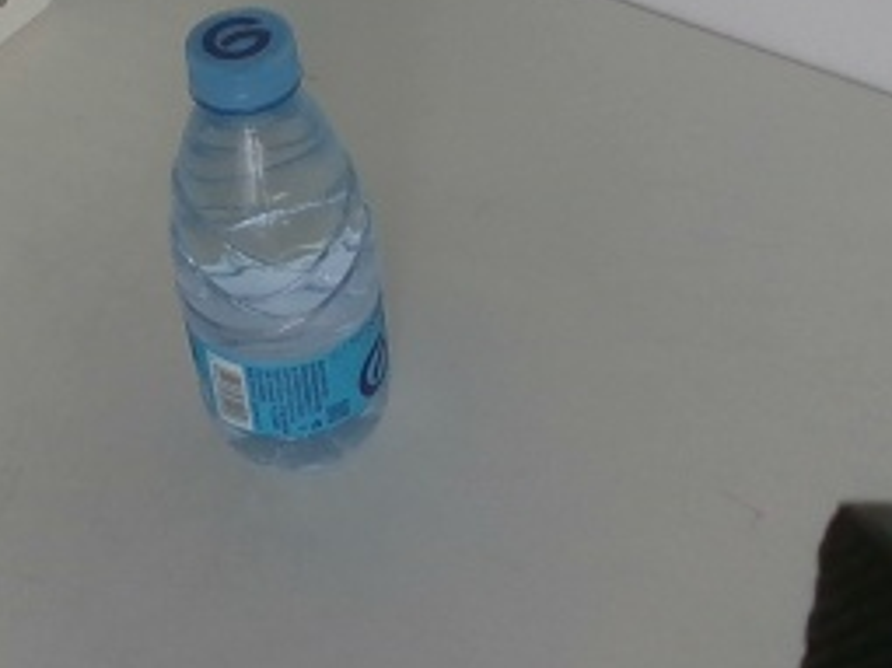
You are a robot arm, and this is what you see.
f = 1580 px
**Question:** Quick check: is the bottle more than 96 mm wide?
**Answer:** no

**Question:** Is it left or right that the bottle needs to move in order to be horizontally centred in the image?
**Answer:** right

